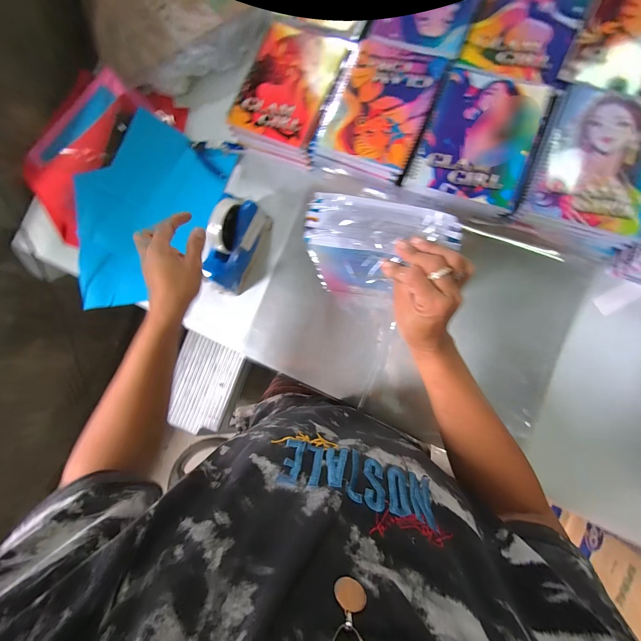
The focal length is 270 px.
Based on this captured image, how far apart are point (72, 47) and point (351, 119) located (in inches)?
28.43

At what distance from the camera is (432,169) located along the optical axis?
41.6 centimetres

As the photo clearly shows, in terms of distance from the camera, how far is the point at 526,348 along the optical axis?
1.419ft

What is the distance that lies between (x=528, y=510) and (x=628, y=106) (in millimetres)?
552

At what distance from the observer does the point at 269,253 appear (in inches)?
20.42

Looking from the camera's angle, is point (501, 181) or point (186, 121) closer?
point (501, 181)

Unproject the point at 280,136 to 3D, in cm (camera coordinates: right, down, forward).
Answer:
(-6.8, -31.1, 45.9)

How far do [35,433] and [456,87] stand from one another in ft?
4.979

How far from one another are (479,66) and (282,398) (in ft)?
2.132

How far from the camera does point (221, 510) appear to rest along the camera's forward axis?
7.06 inches

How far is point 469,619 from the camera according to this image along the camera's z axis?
0.478 feet

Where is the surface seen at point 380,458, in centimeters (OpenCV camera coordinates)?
(5.7, 13.0, 25.7)

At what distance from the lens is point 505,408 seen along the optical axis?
17.25 inches

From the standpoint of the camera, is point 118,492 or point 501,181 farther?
point 501,181

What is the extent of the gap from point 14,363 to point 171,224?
2.960 ft

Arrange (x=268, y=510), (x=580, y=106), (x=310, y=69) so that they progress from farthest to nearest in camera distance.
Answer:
(x=310, y=69)
(x=580, y=106)
(x=268, y=510)

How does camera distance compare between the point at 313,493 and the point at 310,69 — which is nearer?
the point at 313,493

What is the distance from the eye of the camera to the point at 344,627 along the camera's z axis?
132 mm

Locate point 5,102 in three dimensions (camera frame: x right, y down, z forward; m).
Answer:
(-0.691, -0.480, 0.596)

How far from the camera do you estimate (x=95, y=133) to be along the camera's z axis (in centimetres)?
58.1

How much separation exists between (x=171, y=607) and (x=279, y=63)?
676 millimetres

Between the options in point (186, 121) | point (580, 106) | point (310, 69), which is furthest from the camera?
point (186, 121)

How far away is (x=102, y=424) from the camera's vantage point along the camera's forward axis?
0.944 feet
